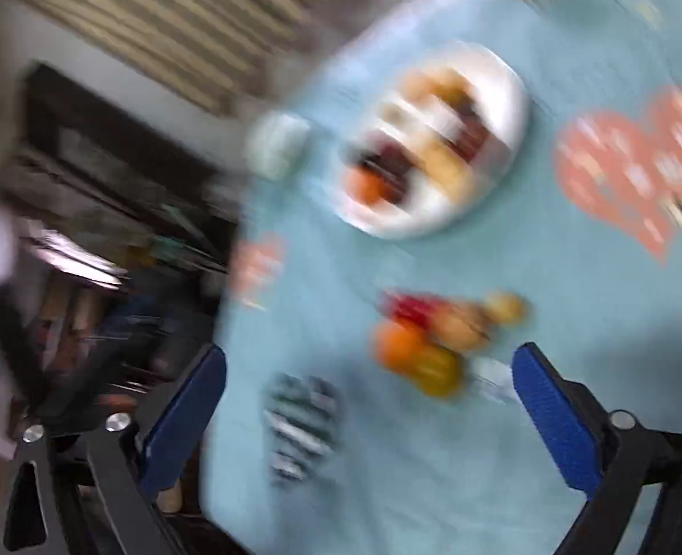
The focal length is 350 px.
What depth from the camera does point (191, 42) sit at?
98.1cm

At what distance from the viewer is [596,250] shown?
0.21 m

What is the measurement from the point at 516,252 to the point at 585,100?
0.551ft

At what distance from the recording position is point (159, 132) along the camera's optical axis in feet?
5.02

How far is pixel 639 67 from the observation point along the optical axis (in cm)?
18.8

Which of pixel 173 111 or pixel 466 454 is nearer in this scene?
pixel 466 454

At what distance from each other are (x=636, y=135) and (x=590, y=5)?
210 mm

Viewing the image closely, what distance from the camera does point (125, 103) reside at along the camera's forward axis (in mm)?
1337

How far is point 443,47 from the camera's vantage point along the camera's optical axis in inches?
16.75

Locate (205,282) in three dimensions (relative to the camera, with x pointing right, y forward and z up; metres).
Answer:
(-1.084, 2.664, -0.057)

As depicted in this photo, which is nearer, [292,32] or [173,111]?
[292,32]

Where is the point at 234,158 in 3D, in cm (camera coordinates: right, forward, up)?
(-55.6, 167.4, 59.9)

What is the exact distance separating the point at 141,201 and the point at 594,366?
209.7 cm

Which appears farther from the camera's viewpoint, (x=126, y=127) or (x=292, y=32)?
(x=126, y=127)

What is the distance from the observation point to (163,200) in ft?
5.54

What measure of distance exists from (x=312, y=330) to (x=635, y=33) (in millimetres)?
518

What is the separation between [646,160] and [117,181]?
208.2cm

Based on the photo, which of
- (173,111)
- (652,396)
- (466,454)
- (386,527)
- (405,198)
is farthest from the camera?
(173,111)

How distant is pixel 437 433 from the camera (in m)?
0.27

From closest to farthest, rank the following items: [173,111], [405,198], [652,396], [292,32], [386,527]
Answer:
[652,396], [386,527], [405,198], [292,32], [173,111]

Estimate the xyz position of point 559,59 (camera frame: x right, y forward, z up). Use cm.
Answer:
(23.3, 26.8, 23.2)

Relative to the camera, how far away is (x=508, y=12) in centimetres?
34.0

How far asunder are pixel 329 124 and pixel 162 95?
1193 mm
